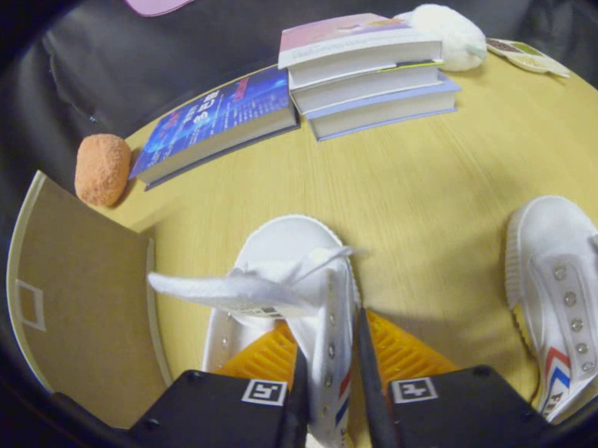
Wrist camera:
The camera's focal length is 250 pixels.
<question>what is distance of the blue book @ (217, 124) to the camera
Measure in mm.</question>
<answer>278</answer>
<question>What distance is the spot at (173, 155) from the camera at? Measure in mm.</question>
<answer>288</answer>
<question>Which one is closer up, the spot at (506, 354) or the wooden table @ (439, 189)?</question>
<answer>spot at (506, 354)</answer>
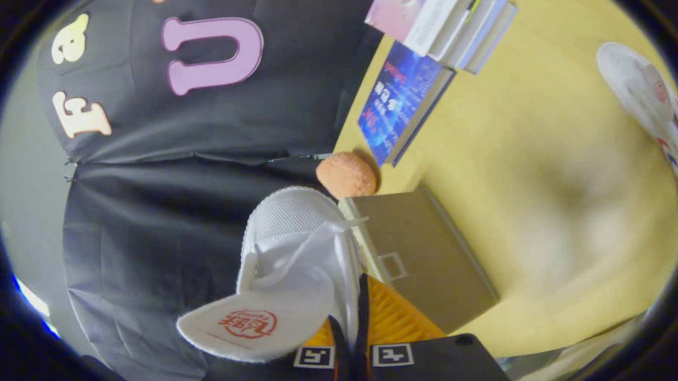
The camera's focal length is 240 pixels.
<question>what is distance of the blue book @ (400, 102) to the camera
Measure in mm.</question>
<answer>412</answer>
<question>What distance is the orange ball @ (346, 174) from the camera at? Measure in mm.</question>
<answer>559</answer>
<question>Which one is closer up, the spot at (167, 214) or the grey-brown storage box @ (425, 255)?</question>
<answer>grey-brown storage box @ (425, 255)</answer>
